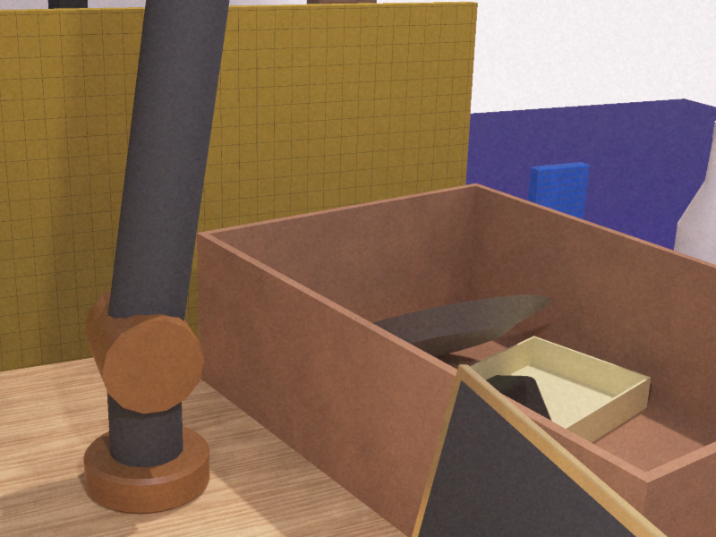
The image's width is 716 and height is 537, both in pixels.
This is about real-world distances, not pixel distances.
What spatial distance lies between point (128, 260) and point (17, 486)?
0.821ft

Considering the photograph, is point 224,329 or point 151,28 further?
point 224,329

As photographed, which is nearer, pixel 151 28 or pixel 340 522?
pixel 151 28

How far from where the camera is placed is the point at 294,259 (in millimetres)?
1204

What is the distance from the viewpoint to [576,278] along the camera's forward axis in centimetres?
123.0

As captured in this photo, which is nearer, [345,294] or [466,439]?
[466,439]

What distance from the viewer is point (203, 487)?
3.145 feet

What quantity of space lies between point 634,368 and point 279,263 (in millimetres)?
413

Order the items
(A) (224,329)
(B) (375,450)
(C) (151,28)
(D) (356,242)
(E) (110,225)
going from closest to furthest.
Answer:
(C) (151,28) < (B) (375,450) < (A) (224,329) < (D) (356,242) < (E) (110,225)

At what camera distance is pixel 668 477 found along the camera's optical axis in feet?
2.27

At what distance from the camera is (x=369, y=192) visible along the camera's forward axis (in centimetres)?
169.9

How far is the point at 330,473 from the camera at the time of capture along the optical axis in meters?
0.99

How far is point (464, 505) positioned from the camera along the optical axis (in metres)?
0.76

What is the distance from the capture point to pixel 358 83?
1.63 metres

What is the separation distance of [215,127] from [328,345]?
2.232ft

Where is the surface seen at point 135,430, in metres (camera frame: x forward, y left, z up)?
(0.923, 0.193, -0.141)

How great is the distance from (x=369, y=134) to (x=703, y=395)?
734 mm

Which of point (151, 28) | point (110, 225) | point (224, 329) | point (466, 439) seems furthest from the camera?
point (110, 225)

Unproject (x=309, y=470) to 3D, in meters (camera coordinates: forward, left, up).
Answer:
(1.006, 0.046, -0.191)

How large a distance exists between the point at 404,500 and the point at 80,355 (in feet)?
2.66

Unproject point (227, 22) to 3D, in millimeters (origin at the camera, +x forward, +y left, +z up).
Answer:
(1509, 185, 349)

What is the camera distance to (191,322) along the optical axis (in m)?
1.64

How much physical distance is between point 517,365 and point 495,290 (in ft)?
0.52
